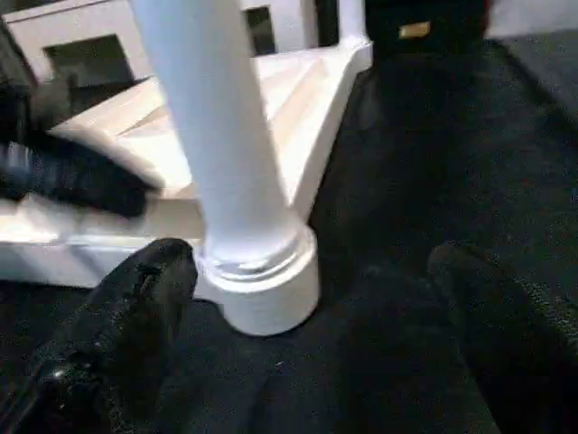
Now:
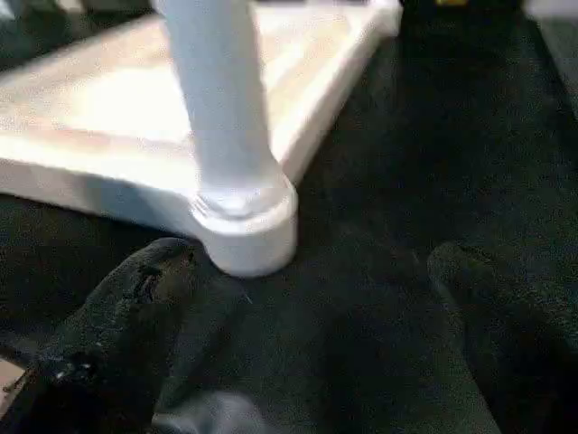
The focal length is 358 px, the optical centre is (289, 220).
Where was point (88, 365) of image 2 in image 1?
on the gripper
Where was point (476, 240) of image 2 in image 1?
[505, 258]
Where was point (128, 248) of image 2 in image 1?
hidden
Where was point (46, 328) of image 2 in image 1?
hidden
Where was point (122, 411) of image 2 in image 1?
on the gripper
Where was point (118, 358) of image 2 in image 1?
on the gripper
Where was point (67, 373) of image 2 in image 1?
on the gripper
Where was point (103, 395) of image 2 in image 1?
on the gripper
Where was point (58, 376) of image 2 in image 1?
on the gripper
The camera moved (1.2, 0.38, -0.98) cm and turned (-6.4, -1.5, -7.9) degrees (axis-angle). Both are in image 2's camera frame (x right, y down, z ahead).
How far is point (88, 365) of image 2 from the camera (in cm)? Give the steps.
Match in image 1: it moves with the camera, so can't triangulate
Depth by eye ~ 6.2 cm
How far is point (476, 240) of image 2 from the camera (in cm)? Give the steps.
Match in image 1: (505, 258)
Lens distortion: small
Corrected for the turn = (505, 258) rotated by (6.4, 1.5, 7.9) degrees = (511, 248)
Parallax in x = 511 - 476 = 35 px
Pixels from centre = 511 - 289 = 222 px
Depth = (focal length * move right - pixels from centre * move ahead) / parallax = (358 * 1.2 - 222 * (-0.98)) / 35 = (429.6 - (-217.56)) / 35 = 647.16 / 35 = 18.5 cm
